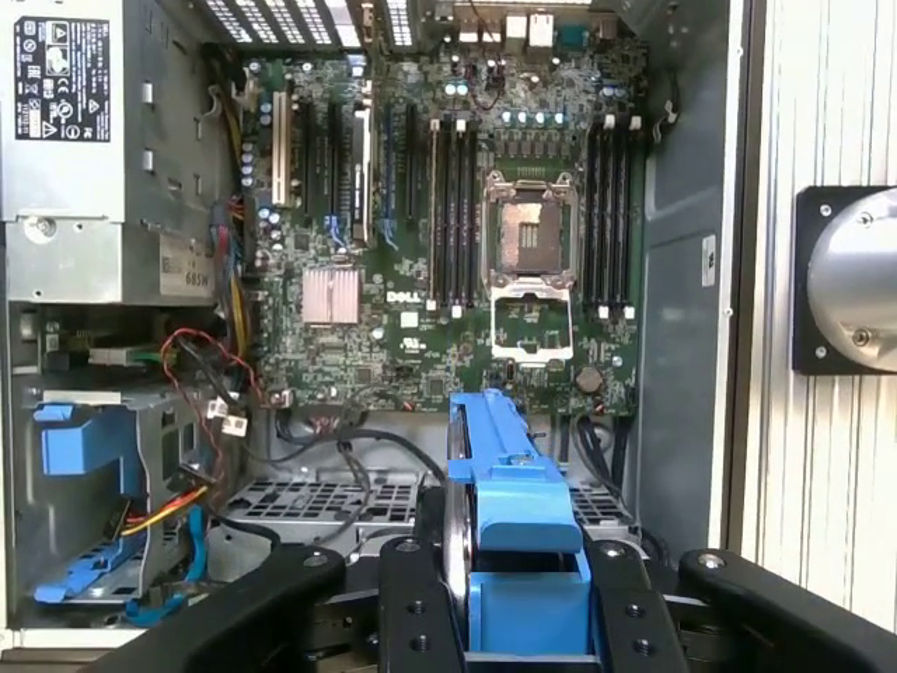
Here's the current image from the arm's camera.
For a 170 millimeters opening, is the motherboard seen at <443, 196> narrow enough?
no
